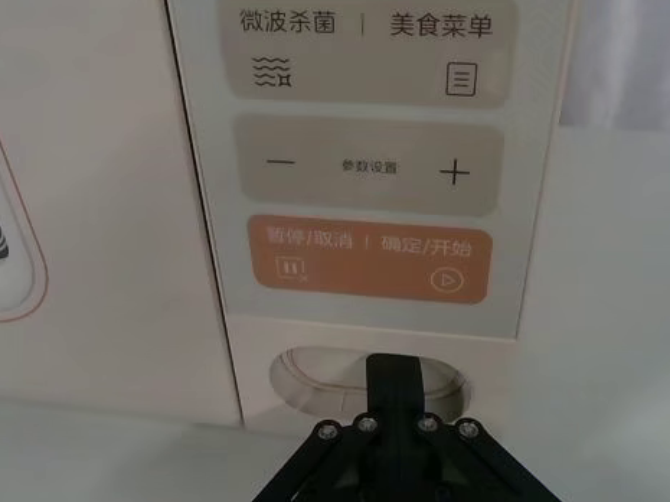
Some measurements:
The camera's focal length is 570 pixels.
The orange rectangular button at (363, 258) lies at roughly 14 centimeters from the camera.
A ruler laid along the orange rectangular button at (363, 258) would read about 6 centimeters.
